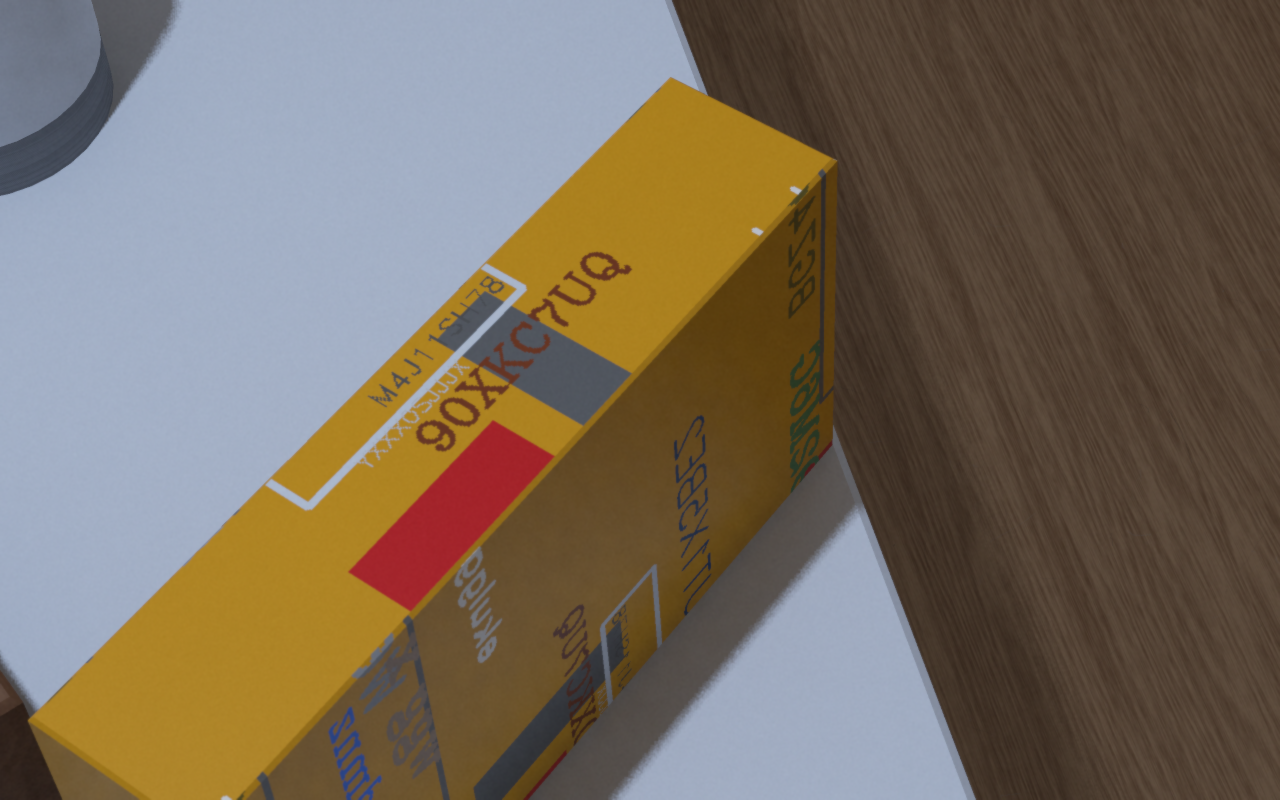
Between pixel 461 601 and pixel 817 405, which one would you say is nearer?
pixel 461 601

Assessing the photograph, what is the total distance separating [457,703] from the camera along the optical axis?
460mm

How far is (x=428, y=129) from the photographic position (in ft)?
2.02

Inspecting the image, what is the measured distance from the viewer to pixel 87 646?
0.54m

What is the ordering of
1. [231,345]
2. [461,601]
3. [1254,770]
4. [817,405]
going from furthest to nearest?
[1254,770]
[231,345]
[817,405]
[461,601]

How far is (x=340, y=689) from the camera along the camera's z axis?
423mm

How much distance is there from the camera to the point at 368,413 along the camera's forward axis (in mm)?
456

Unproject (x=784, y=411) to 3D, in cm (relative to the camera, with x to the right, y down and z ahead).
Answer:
(2.8, 0.2, 52.4)

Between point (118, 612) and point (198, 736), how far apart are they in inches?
4.98

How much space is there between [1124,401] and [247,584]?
3.599 ft

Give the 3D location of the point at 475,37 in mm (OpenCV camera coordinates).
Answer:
(-39, -86, 634)

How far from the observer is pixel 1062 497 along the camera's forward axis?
1.44 m

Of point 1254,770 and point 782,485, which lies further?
point 1254,770

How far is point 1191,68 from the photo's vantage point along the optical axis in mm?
1633

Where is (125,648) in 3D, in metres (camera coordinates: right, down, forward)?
(-0.082, 0.040, 0.429)

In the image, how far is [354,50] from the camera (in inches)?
24.95

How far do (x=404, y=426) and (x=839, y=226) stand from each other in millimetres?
1131

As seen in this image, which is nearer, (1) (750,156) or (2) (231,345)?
(1) (750,156)

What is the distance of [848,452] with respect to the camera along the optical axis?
146.8cm

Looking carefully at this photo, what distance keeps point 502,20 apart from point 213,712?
0.26 metres

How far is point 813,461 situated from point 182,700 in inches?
6.73

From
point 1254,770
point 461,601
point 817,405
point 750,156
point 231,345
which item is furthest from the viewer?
point 1254,770
